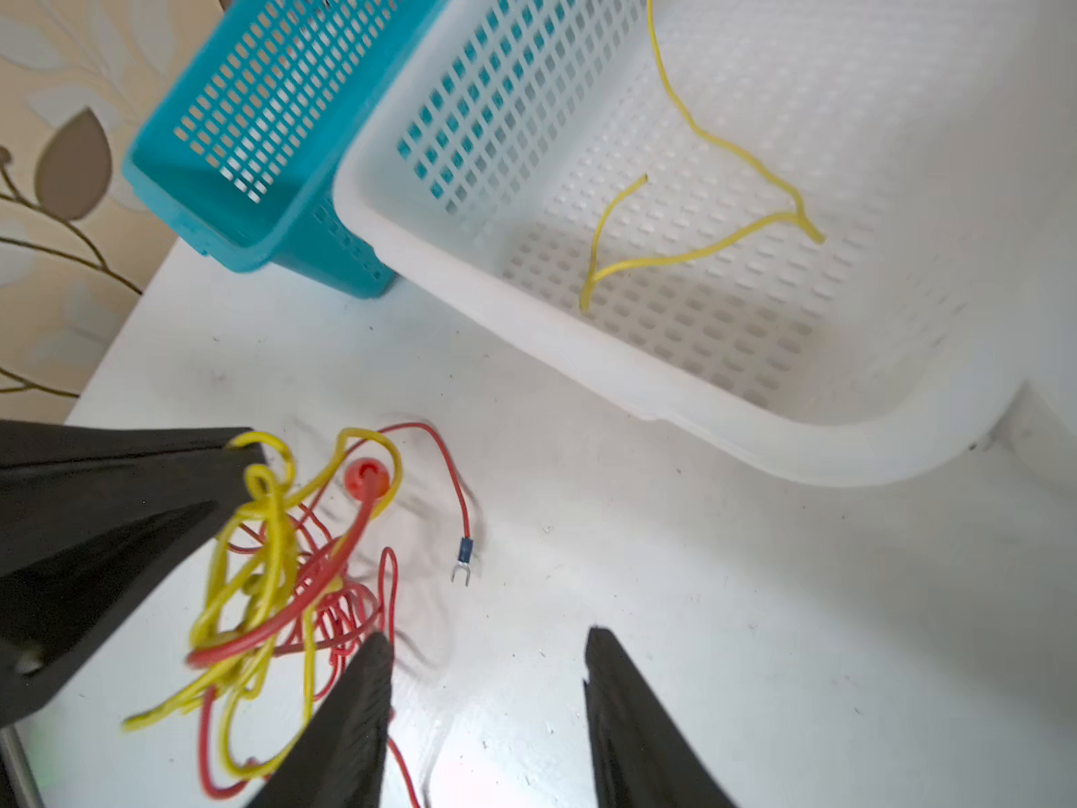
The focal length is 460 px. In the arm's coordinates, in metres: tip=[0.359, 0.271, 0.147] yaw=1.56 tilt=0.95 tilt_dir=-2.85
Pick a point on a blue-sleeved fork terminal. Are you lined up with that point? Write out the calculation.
Blue-sleeved fork terminal: at (462, 554)
Spot straight below the gripper: (599, 633)
Offset right in the picture ≈ -0.069 m
Offset up in the picture ≈ 0.035 m
Picture right, in the arm's axes = (cos(yaw), sin(yaw)) = (cos(1.56), sin(1.56)) = (0.011, 1.000)
Picture up, in the arm's axes = (-sin(yaw), cos(yaw)) = (-1.000, 0.011)
Move = offset right × picture right + offset up × picture up = -0.069 × (0.011, 1.000) + 0.035 × (-1.000, 0.011) = (-0.036, -0.069) m
Goal = tip + move = (0.359, 0.271) + (-0.036, -0.069) = (0.323, 0.202) m
Distance to move = √((-0.036)² + (-0.069)²) = 0.078 m
Lined up (within 0.02 m)? 0.078 ≥ 0.02, so no
